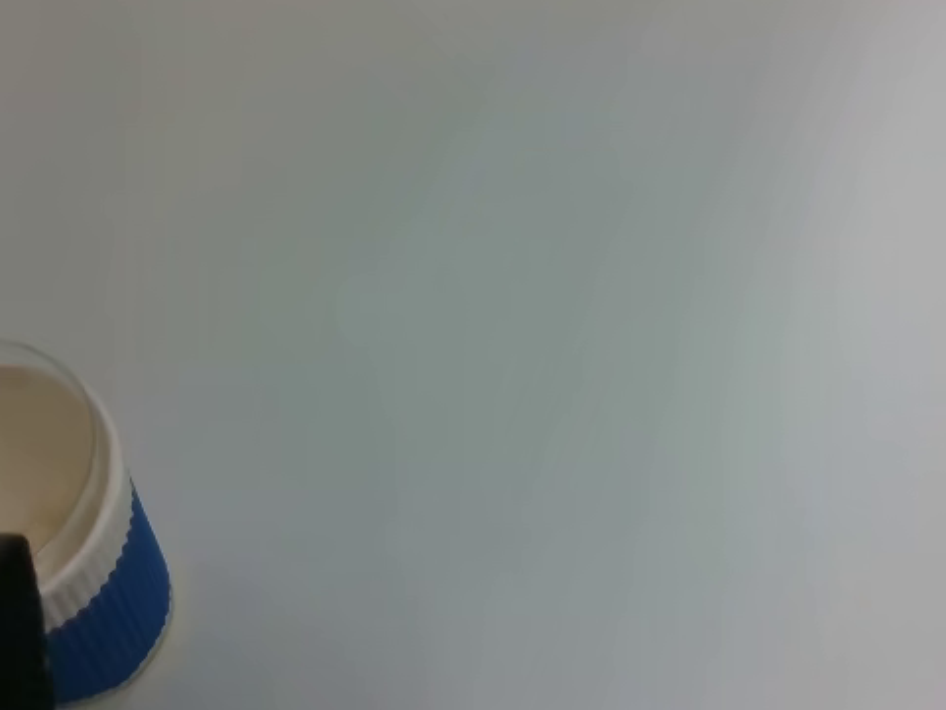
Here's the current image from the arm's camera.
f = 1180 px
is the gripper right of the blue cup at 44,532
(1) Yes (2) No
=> 1
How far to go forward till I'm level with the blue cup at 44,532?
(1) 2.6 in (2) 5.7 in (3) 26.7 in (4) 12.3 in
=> 2
